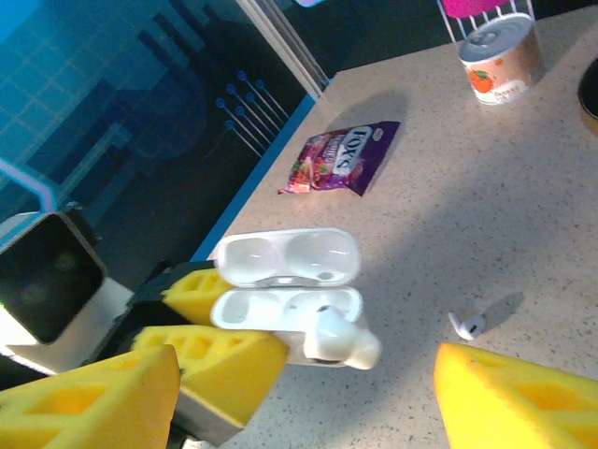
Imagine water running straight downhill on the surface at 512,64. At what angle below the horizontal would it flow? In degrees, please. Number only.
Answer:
86
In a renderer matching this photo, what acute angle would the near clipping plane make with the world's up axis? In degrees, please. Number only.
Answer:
34
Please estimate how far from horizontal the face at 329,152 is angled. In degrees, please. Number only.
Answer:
8
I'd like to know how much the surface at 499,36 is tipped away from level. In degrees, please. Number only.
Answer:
1
